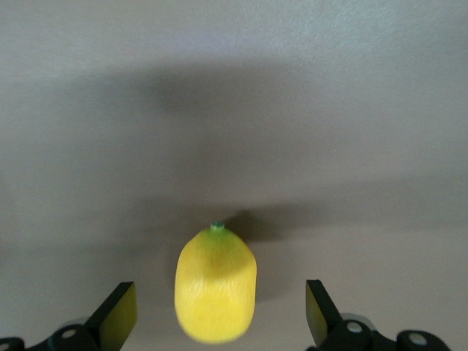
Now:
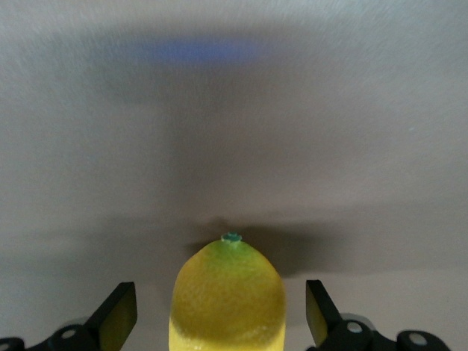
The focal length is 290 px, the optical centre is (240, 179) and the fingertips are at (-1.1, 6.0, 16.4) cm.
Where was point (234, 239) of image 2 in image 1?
[219, 227]
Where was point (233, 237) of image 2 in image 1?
[218, 225]
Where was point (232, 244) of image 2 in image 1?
[218, 231]
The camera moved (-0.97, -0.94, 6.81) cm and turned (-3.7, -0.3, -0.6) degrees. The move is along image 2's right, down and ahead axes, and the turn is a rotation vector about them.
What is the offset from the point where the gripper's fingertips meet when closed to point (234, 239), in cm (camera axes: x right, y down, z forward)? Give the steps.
Match in image 1: (219, 227)
Lens distortion: small
With the camera's turn undone = (219, 227) rotated by (3.7, 0.3, 0.6) degrees = (220, 208)
Disparity in y = 208 - 239 = -31 px
Pixels from centre = 208 - 179 = 29 px
Depth = (focal length · move down - pixels from centre · move ahead) / disparity = (290 · (-0.94) - 29 · 6.81) / (-31) = (-272.6 - 197.49) / (-31) = -470.09 / (-31) = 15.2 cm
Right of the camera = (x - centre x) · depth / focal length = (234 - 240) · 15.2 / 290 = -0.3 cm
Down from the camera = (y - centre y) · depth / focal length = (239 - 179) · 15.2 / 290 = 3.1 cm
Offset = (right, down, depth) - fingertips = (-0.3, 3.1, 15.2) - (-1.1, 6.0, 16.4) = (0.8, -2.9, -1.2) cm
Between the fingers? no
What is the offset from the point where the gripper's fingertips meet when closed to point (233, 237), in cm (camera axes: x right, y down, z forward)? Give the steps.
Match in image 1: (218, 225)
Lens distortion: small
With the camera's turn undone = (218, 225) rotated by (3.7, 0.3, 0.6) degrees = (219, 206)
Disparity in y = 206 - 237 = -31 px
Pixels from centre = 206 - 179 = 27 px
Depth = (focal length · move down - pixels from centre · move ahead) / disparity = (290 · (-0.94) - 27 · 6.81) / (-31) = (-272.6 - 183.87) / (-31) = -456.47 / (-31) = 14.7 cm
Right of the camera = (x - centre x) · depth / focal length = (233 - 240) · 14.7 / 290 = -0.4 cm
Down from the camera = (y - centre y) · depth / focal length = (237 - 179) · 14.7 / 290 = 2.9 cm
Offset = (right, down, depth) - fingertips = (-0.4, 2.9, 14.7) - (-1.1, 6.0, 16.4) = (0.7, -3.1, -1.7) cm
Between the fingers? no
